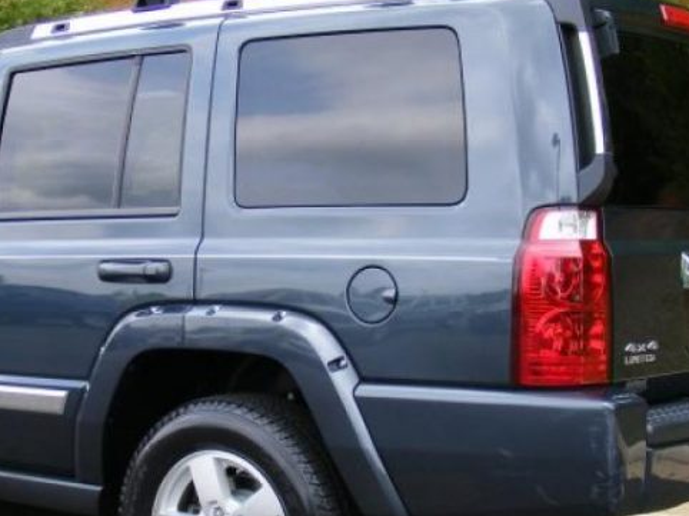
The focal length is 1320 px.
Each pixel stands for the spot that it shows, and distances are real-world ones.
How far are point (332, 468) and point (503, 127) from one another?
1.06 metres

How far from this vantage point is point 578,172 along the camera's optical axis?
3.46m

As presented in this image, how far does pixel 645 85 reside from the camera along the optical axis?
395 centimetres

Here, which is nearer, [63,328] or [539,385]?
[539,385]

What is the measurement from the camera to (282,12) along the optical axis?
4.04m

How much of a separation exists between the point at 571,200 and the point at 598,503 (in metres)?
0.77

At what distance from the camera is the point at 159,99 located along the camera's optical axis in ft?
13.9

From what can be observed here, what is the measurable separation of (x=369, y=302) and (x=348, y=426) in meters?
0.34

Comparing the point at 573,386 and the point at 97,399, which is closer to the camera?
the point at 573,386

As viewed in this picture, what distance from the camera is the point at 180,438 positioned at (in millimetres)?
3906

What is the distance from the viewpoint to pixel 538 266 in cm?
340

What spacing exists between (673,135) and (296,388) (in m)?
1.34

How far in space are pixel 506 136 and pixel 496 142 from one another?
30mm

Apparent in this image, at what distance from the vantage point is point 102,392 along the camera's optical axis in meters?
4.06

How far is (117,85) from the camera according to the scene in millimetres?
4354

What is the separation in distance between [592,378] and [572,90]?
747mm

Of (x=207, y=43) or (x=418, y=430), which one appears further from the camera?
(x=207, y=43)

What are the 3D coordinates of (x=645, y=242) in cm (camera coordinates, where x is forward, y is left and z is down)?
(366, -80, -4)

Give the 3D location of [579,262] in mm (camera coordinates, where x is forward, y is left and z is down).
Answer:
(3402, -587, 12)

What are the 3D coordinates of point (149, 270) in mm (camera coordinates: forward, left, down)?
(3998, 593, 39)

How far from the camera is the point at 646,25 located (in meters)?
4.01
